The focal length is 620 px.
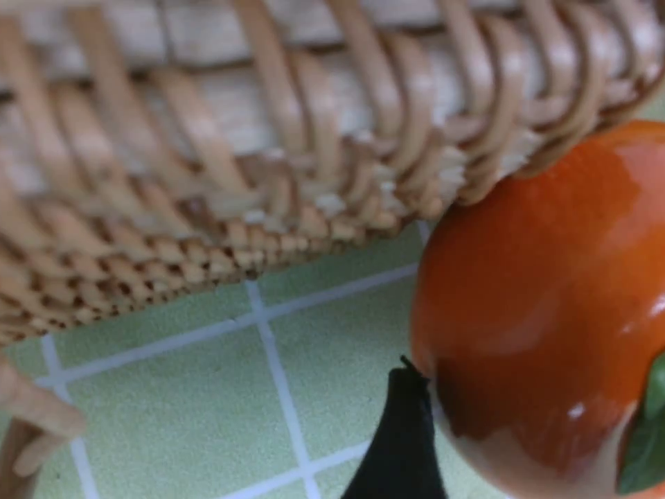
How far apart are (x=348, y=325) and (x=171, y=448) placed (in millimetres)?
52

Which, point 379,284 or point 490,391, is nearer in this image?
point 490,391

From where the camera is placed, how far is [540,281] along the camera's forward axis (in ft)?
0.32

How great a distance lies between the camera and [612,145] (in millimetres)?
97

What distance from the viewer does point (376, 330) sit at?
0.537 ft

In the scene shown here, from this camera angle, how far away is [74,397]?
14.7cm

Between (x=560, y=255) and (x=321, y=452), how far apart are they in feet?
0.28

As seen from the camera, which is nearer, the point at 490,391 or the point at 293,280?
the point at 490,391

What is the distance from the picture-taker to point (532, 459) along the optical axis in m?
0.10

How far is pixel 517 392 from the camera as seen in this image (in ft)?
0.33

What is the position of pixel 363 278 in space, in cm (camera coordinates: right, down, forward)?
(0.8, 0.8, 16.5)

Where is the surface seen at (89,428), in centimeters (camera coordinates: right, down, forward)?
(-5.6, 4.2, 14.7)

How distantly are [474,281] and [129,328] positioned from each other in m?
0.09

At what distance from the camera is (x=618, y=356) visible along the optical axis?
9.3 centimetres

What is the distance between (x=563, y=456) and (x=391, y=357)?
0.07 metres

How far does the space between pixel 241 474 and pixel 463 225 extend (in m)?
0.09

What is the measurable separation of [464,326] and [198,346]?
76 mm

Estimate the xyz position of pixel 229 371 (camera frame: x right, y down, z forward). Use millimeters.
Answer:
(-25, 30, 155)

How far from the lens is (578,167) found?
97 millimetres

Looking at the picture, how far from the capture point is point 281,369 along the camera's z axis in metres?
0.16

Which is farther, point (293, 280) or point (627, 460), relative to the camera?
point (293, 280)
